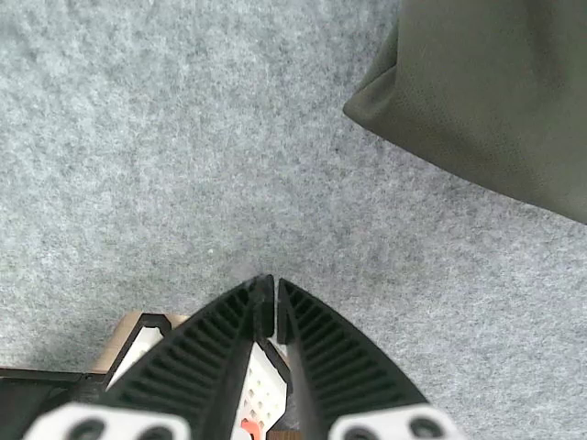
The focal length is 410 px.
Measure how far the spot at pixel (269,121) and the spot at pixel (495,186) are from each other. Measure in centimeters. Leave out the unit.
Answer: 10.3
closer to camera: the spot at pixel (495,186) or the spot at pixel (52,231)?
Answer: spot at pixel (495,186)
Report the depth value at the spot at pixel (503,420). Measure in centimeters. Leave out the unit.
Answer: 27.9
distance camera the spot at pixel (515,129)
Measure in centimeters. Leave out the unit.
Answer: 15.1
